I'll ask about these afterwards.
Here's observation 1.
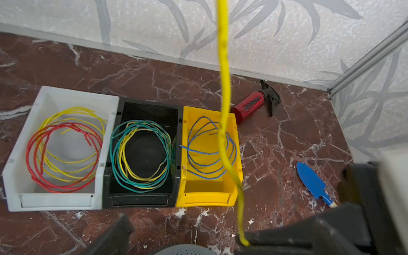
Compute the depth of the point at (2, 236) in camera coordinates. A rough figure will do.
331 mm

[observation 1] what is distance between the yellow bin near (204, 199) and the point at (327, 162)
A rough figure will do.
415 mm

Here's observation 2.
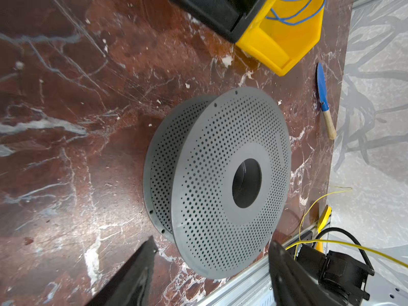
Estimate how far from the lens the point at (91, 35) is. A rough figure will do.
148 mm

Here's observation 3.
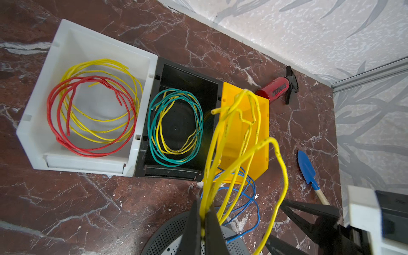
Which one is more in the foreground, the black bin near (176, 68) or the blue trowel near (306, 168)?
The black bin

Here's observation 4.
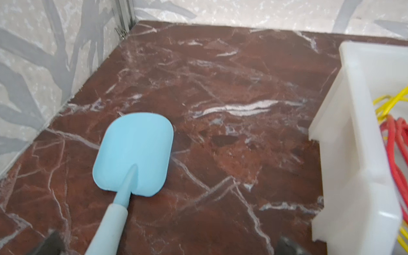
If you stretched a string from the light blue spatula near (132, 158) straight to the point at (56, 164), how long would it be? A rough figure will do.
87 mm

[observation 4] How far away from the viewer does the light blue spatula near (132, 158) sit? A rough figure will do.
197 mm

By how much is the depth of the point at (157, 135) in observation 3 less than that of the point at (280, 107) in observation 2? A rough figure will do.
132 mm

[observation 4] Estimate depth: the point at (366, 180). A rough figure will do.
128 mm

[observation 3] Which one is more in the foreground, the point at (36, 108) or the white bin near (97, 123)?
The point at (36, 108)

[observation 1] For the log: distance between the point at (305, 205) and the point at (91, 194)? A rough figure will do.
476 mm

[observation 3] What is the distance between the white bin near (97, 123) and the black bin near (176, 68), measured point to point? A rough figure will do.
160 mm

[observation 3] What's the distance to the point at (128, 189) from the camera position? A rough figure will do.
253 mm

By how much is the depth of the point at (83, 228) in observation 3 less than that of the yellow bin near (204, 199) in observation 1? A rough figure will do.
174 mm

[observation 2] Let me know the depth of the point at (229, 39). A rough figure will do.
205 mm

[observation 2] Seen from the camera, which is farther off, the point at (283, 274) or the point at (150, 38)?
The point at (150, 38)

